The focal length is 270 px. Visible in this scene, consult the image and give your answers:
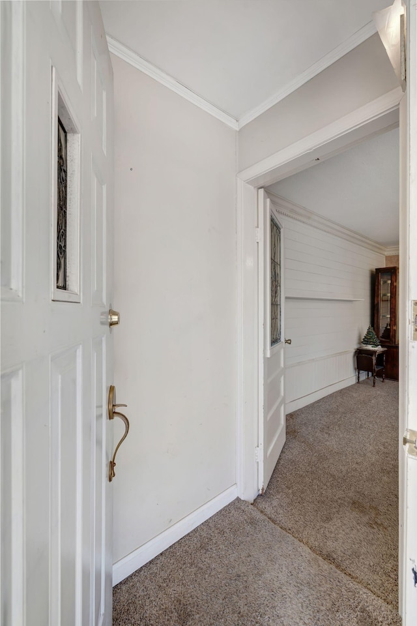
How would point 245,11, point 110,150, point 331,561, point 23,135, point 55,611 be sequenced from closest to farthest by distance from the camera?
point 23,135 < point 55,611 < point 110,150 < point 245,11 < point 331,561

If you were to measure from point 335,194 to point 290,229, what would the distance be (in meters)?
0.59

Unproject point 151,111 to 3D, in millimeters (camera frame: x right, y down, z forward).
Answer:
(-300, -1059, 1419)

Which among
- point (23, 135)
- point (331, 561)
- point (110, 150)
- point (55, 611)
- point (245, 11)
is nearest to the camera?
point (23, 135)

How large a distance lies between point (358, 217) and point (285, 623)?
4.17 meters

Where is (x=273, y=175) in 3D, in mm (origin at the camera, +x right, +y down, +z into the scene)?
(404, -859, 1680)

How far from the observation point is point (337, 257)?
431 cm

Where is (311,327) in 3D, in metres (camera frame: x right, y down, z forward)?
(1.46, 0.20, 3.80)

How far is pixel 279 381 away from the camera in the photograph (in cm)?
248

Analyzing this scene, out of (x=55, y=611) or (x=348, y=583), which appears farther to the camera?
(x=348, y=583)

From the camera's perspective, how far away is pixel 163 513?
1465 millimetres

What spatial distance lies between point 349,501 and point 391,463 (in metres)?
0.77

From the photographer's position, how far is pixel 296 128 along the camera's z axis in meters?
1.47

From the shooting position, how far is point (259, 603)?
46.8 inches

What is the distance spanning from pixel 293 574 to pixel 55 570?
1396 mm

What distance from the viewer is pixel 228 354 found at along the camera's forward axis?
1.79 metres

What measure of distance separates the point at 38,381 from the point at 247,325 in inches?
61.2

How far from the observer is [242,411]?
5.95 ft

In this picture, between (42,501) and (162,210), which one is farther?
(162,210)

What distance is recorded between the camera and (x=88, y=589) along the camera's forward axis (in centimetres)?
64

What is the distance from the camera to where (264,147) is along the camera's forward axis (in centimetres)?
165

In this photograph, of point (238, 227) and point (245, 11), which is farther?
point (238, 227)

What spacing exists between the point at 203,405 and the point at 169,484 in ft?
1.48
